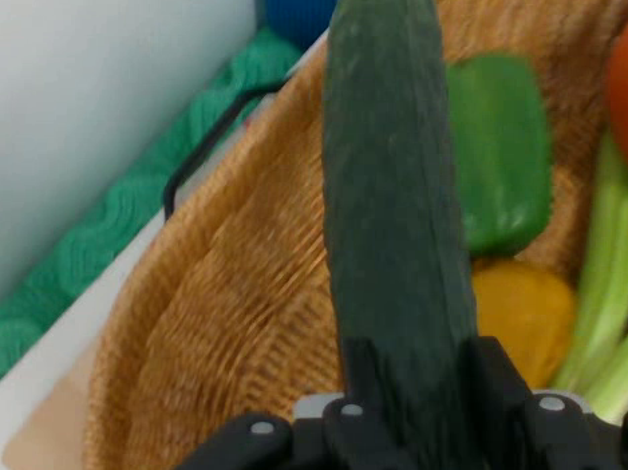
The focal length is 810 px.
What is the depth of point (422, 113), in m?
0.203
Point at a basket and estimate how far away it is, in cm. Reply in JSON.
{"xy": [208, 334], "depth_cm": 35.0}
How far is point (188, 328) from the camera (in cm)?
33.9
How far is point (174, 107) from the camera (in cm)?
66.3
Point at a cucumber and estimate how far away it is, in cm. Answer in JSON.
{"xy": [398, 241], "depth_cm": 19.0}
